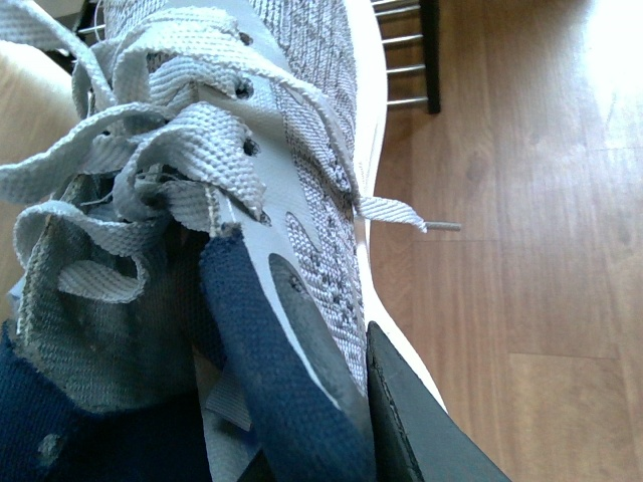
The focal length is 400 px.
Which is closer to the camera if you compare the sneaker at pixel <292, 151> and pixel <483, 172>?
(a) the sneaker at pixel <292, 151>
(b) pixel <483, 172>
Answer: a
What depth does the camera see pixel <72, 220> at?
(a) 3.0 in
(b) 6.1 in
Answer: a
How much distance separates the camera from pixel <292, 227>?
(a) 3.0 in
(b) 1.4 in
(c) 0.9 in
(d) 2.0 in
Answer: a
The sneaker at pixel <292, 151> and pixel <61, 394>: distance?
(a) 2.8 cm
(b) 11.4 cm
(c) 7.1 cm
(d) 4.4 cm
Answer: c
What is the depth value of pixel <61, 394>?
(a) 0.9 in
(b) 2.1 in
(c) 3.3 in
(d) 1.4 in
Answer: c
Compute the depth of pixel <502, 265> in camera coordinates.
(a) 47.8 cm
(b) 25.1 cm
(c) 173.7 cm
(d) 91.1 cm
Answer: a
